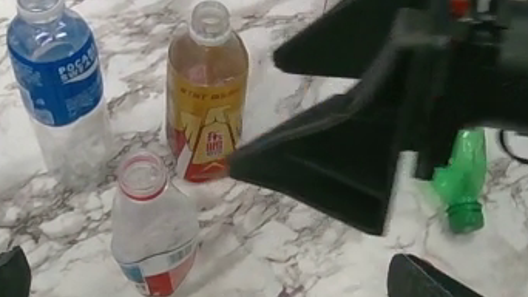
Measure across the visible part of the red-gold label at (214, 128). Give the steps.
True size ~ 6.4 cm
Opposite edges: (167, 125), (241, 131)
Size in the image = sqrt((241 - 167)**2 + (131 - 125)**2) = 74 px
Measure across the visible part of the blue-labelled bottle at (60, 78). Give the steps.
True size ~ 5.9 cm
Opposite edges: (21, 89), (99, 69)
Size in the image = sqrt((99 - 21)**2 + (89 - 69)**2) = 81 px
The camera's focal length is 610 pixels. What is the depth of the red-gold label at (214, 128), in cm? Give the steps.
Distance = focal length * true size / size in the image = 610 * 6.4 / 74 = 52.8 cm
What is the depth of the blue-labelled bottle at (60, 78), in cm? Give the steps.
Distance = focal length * true size / size in the image = 610 * 5.9 / 81 = 44.4 cm
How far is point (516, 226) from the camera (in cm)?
57.8
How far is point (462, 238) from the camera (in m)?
0.567
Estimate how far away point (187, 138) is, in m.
0.514
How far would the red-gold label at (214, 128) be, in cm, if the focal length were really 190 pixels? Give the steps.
Distance = focal length * true size / size in the image = 190 * 6.4 / 74 = 16.4 cm
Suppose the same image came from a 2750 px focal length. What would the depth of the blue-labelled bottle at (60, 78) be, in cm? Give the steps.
Distance = focal length * true size / size in the image = 2750 * 5.9 / 81 = 200.3 cm
